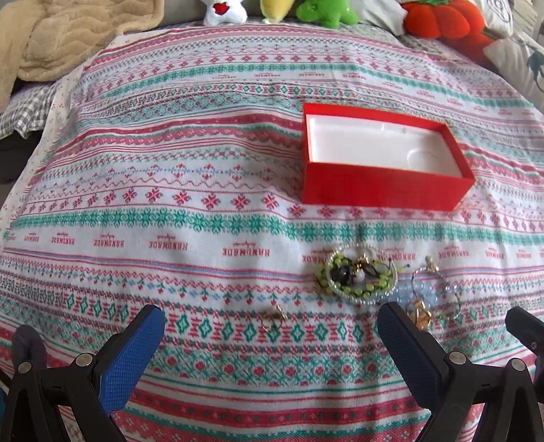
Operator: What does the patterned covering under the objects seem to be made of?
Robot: It seems to be made of woven or printed fabric.
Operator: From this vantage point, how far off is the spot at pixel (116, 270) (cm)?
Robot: It's roughly 20.4 centimetres from the lens.
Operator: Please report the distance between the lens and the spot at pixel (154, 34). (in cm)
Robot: Looks like 39.9 centimetres.
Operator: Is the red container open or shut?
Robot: It is open, with its white inside showing.
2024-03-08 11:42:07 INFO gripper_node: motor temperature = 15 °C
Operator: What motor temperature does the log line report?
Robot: The log line reports a motor temperature of 15 °C.
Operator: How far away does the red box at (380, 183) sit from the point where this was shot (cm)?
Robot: 21.7 centimetres, roughly.
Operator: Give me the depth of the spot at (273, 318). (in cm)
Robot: It's roughly 19.1 centimetres from the lens.
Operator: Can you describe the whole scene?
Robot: A robot's gripper with dark, blue-padded fingers is over a bed-like surface covered in a striped, patterned cloth. A red container with a white inside sits on the cloth near some small pieces of jewellery. Plush toys and other soft items are along the far edge.
